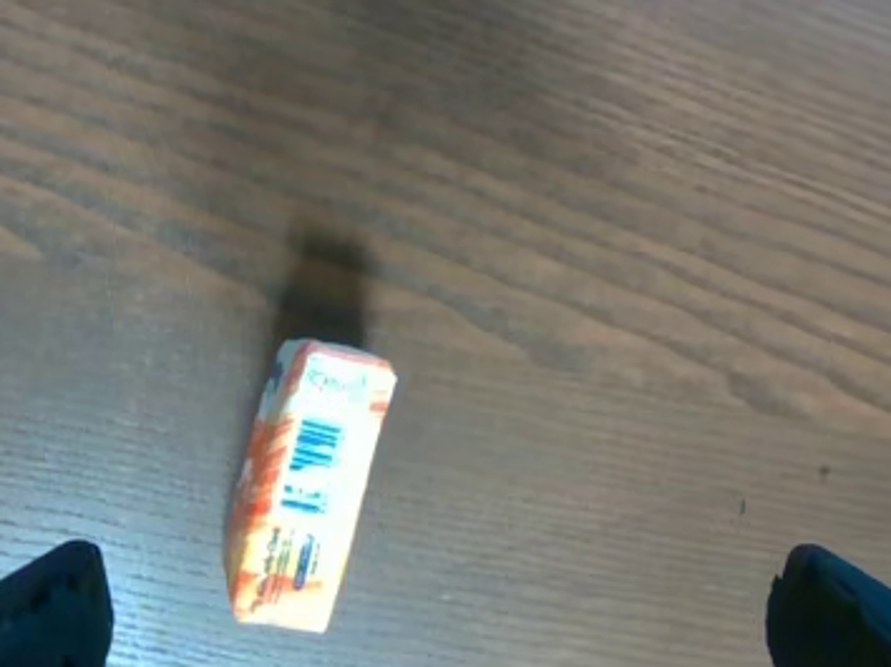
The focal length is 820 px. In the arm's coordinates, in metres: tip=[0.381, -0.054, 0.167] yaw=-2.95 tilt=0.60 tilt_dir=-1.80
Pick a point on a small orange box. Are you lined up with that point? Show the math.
Small orange box: at (330, 388)
Spot straight below the gripper: (302, 467)
Error right in the picture ≈ 0.007 m
Error up in the picture ≈ 0.021 m
Picture right, in the arm's axes = (cos(yaw), sin(yaw)) = (cos(-2.95), sin(-2.95)) = (-0.982, -0.190)
Picture up, in the arm's axes = (-sin(yaw), cos(yaw)) = (0.190, -0.982)
Move = error right × picture right + error up × picture up = 0.007 × (-0.982, -0.190) + 0.021 × (0.190, -0.982) = (-0.003, -0.022) m
Goal = tip + move = (0.381, -0.054) + (-0.003, -0.022) = (0.378, -0.076) m
Distance to move = √((-0.003)² + (-0.022)²) = 0.022 m
Lined up (within 0.02 m)? 0.022 ≥ 0.02, so no
